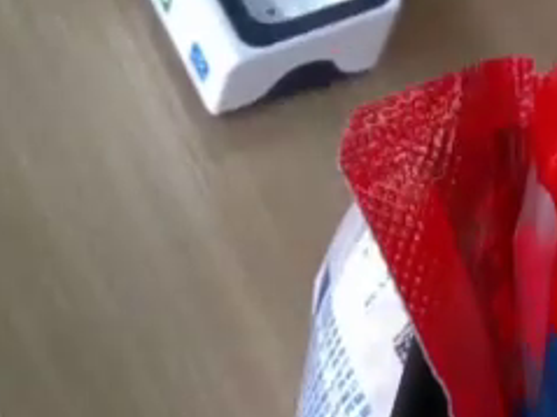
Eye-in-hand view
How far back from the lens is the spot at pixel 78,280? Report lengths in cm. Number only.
40.3

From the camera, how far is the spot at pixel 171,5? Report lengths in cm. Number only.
44.2

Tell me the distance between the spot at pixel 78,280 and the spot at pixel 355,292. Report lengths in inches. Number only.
11.1

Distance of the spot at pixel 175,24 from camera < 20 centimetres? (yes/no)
no

